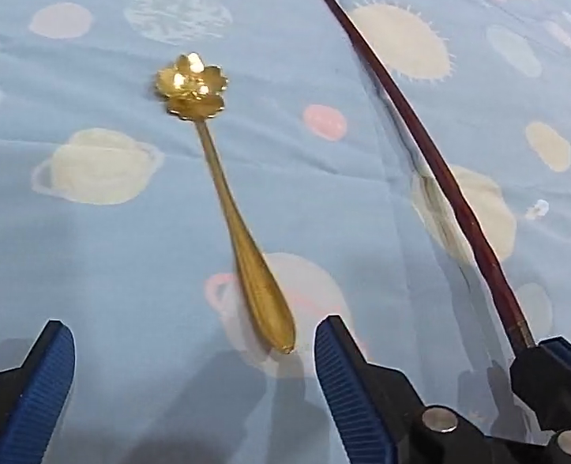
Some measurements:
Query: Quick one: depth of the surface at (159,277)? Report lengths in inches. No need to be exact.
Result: 6 in
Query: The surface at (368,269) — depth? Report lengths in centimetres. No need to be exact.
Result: 17 cm
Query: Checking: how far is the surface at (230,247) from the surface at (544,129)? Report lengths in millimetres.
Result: 202 mm
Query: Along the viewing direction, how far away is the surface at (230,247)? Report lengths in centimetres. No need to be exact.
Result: 16 cm
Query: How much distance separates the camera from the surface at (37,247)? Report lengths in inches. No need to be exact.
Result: 5 in
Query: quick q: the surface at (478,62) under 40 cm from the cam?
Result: Yes
